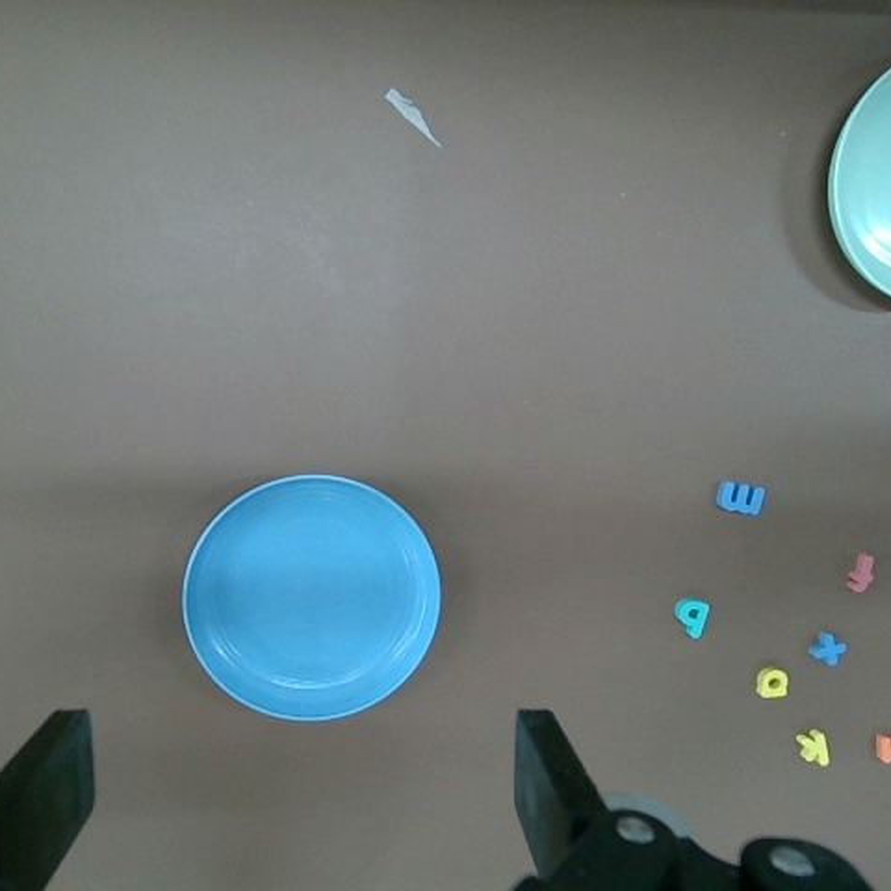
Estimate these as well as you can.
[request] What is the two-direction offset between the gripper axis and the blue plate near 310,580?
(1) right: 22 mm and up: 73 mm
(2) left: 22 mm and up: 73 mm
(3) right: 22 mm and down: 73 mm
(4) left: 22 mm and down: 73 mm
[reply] 4
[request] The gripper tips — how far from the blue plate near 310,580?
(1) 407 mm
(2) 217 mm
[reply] 1
